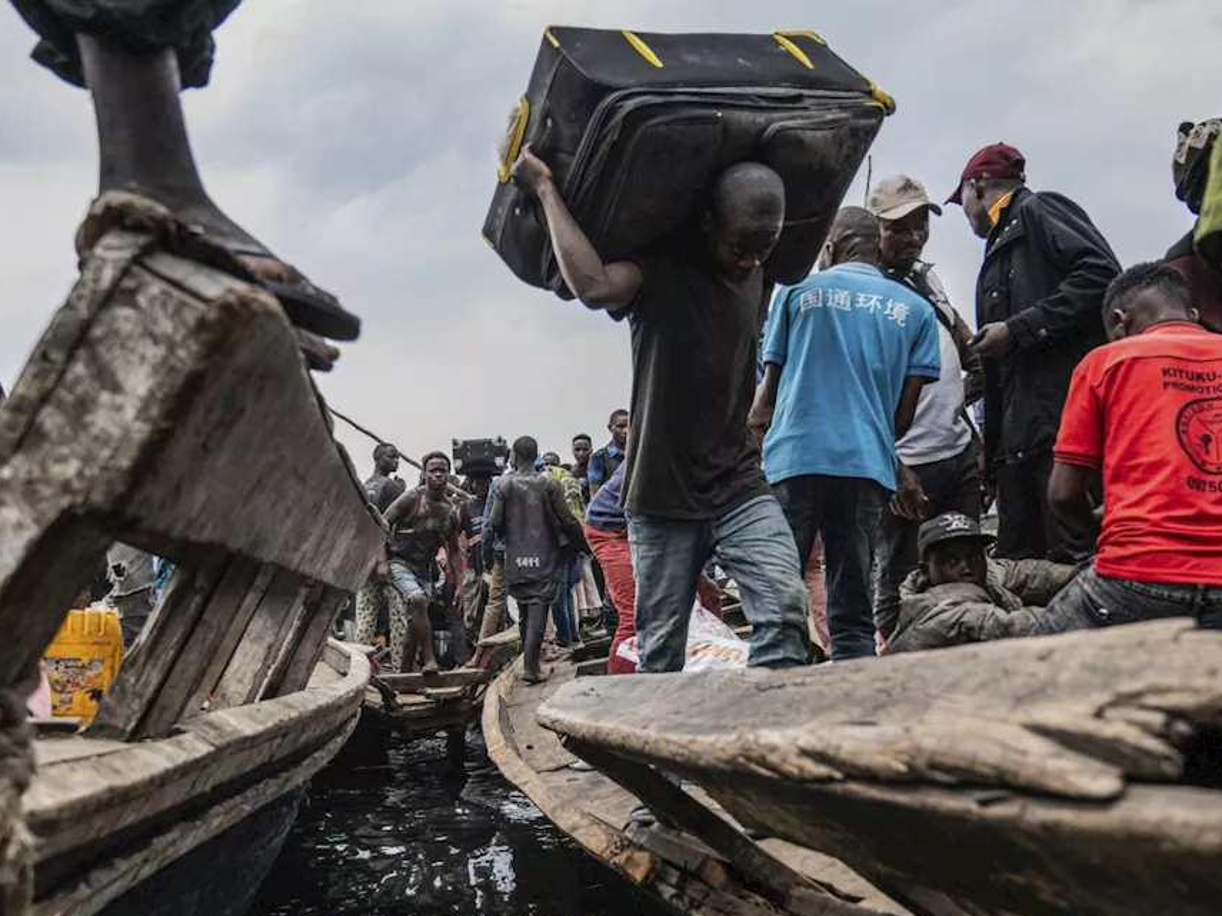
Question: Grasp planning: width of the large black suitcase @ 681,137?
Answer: Something like 0.59 metres.

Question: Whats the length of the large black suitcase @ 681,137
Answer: Roughly 0.89 metres.

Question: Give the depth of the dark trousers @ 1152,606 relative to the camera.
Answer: Maybe 2.58 metres.

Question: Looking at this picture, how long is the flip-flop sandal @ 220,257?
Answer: I'd guess 0.29 metres.

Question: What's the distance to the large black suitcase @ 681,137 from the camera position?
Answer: 2.80 metres from the camera.

